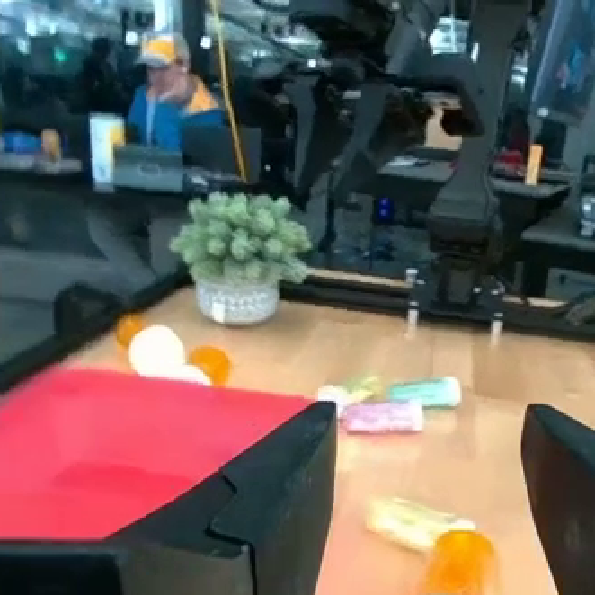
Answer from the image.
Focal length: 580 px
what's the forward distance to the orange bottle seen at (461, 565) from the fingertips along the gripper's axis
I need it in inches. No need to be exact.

Roughly 5 inches.

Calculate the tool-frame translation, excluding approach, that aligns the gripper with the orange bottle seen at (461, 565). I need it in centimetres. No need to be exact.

The gripper should go 3 centimetres to the right and 15 centimetres down.

